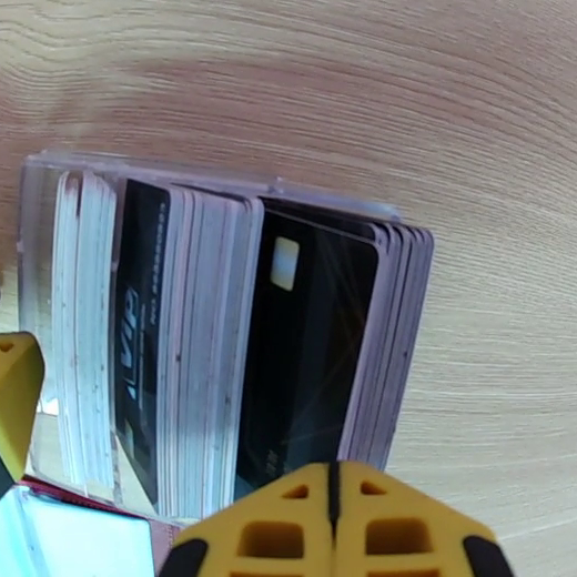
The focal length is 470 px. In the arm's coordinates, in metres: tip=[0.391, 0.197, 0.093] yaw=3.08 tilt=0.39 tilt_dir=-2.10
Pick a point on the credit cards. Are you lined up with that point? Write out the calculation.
Credit cards: pixel (314, 368)
Spot straight below the gripper: (294, 354)
Offset right in the picture ~ -0.003 m
Offset up in the picture ~ 0.024 m (measured in the arm's xy plane; from this camera angle, the point appears below the landing spot)
Picture right, in the arm's axes = (cos(yaw), sin(yaw)) = (cos(3.08), sin(3.08)) = (-0.998, 0.062)
Picture up, in the arm's axes = (-sin(yaw), cos(yaw)) = (-0.062, -0.998)
Move = offset right * picture right + offset up * picture up = -0.003 * (-0.998, 0.062) + 0.024 * (-0.062, -0.998) = (0.002, -0.024) m
Goal = tip + move = (0.391, 0.197) + (0.002, -0.024) = (0.393, 0.173) m
Distance to move = sqrt(0.002**2 + (-0.024)**2) = 0.024 m
Lined up (within 0.02 m)? 0.024 >= 0.02, so no
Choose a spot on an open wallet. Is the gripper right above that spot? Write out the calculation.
Open wallet: pixel (69, 535)
Spot straight below the gripper: (294, 354)
Offset right in the picture ~ -0.115 m
Offset up in the picture ~ -0.092 m
Picture right, in the arm's axes = (cos(yaw), sin(yaw)) = (cos(3.08), sin(3.08)) = (-0.998, 0.062)
Picture up, in the arm's axes = (-sin(yaw), cos(yaw)) = (-0.062, -0.998)
Move = offset right * picture right + offset up * picture up = -0.115 * (-0.998, 0.062) + (-0.092) * (-0.062, -0.998) = (0.120, 0.085) m
Goal = tip + move = (0.391, 0.197) + (0.120, 0.085) = (0.511, 0.282) m
Distance to move = sqrt(0.120**2 + 0.085**2) = 0.147 m
Lined up (within 0.02 m)? 0.147 >= 0.02, so no
